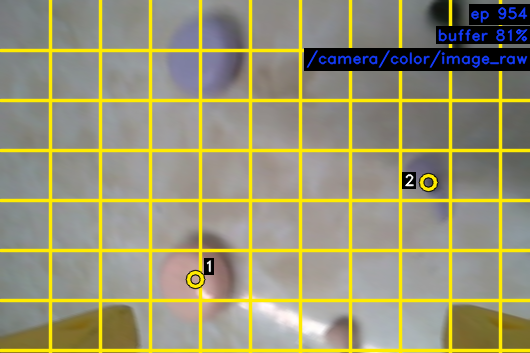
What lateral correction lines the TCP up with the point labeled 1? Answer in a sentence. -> Relative to the jaws, the side-to-side position of the point labeled 1 is 5.7 cm left.
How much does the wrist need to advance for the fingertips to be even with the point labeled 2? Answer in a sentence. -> Along where the gripper points, the separation between its tips and the point labeled 2 is 9.9 cm.
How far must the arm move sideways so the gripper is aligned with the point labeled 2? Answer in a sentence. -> The horizontal offset in the image from the tool tip to the point labeled 2 is 6.9 cm right.
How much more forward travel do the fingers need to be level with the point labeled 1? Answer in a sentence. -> In the gripper's forward direction, the gap from the tips to the point labeled 1 measures 11.5 cm.
